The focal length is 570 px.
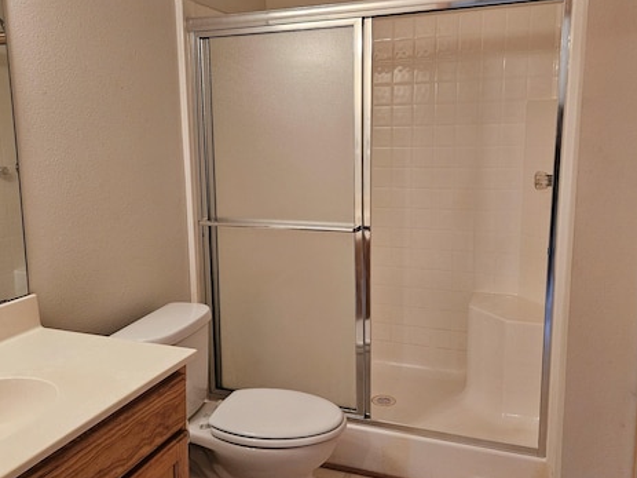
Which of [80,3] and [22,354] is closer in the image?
[22,354]

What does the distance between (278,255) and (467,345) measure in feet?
3.77

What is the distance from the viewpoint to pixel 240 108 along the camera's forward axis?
2.35 meters

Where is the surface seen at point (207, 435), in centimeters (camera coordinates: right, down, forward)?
(-37, 66, 192)

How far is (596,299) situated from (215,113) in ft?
5.24

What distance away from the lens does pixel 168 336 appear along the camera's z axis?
6.09 feet

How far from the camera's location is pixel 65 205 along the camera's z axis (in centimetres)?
175

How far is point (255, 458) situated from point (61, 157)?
1.11m

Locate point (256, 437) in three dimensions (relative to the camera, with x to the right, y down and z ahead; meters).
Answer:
(-0.20, 0.62, 1.81)

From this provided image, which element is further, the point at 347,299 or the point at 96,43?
the point at 347,299

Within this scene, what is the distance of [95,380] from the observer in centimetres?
127

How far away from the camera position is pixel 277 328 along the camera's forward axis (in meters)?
2.51

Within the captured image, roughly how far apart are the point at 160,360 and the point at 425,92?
202 cm

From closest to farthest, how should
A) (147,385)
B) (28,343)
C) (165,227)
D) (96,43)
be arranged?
(147,385) → (28,343) → (96,43) → (165,227)

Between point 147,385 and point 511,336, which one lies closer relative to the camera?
point 147,385

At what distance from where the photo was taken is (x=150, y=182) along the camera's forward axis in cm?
214

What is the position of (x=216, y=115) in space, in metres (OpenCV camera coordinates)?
(-0.43, -0.52, 2.37)

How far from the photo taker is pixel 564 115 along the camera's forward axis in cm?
182

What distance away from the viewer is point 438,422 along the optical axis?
97.3 inches

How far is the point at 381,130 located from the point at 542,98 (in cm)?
80

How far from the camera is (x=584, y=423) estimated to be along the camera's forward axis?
1.85 meters

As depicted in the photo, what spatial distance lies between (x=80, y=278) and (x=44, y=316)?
6.5 inches

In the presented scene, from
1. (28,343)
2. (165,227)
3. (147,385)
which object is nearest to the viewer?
(147,385)
